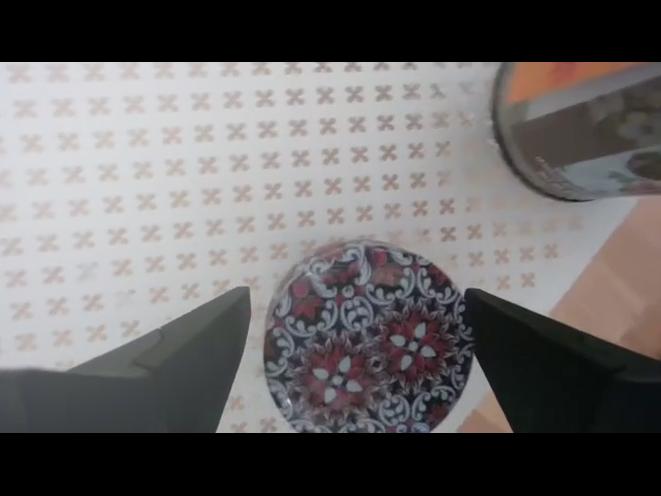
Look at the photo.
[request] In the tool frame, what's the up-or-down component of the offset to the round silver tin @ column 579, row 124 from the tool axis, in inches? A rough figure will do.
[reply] 2 inches up.
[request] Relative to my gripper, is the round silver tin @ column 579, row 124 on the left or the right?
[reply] That's right.
